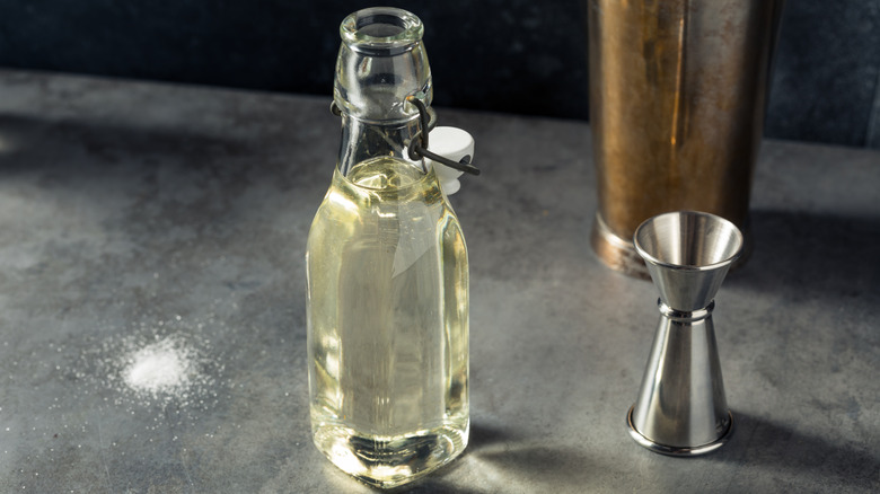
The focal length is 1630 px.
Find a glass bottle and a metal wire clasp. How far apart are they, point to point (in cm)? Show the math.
Glass bottle: at (387, 272), depth ≈ 62.7 cm
Metal wire clasp: at (422, 142), depth ≈ 61.3 cm
Gap across the image ≈ 5.1 cm
Depth gap = 62.7 - 61.3 = 1.4 cm
Straight-line distance = √(gap across the image² + depth gap²) = √(5.1² + 1.4²) = 5.3 cm
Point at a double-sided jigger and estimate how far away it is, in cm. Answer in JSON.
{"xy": [684, 335], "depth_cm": 66.9}
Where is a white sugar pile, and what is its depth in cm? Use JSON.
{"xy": [159, 368], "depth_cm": 74.4}
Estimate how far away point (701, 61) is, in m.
0.751
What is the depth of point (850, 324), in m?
0.764
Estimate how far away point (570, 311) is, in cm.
78.1
